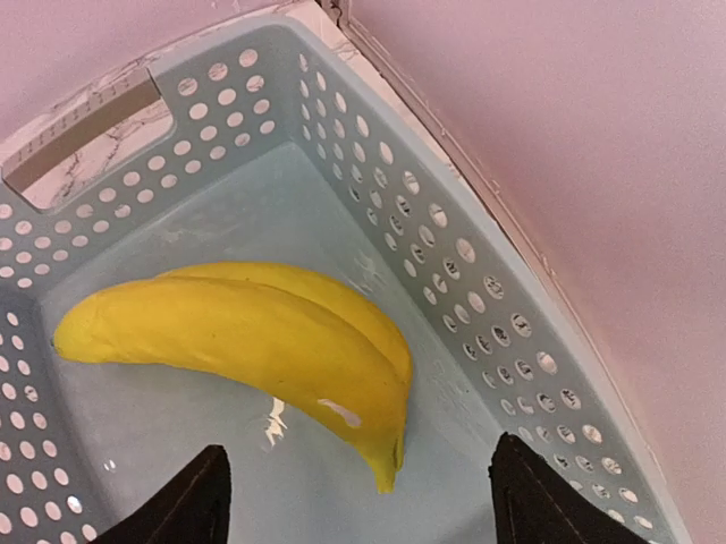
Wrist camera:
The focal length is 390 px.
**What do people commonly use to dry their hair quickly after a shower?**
A hair dryer

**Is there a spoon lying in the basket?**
No, there is no spoon in the basket.

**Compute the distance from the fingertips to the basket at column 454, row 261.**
3.0 in away.

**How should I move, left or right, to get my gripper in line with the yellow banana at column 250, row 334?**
Left, that's it.

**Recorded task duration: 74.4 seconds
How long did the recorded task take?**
74.4 seconds

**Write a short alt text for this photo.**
Yellow bananas in a grey plastic basket

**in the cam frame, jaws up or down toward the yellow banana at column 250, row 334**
Go up to aim at the yellow banana at column 250, row 334.

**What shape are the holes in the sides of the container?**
Round

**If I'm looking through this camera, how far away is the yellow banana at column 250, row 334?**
Maybe 4.4 in.

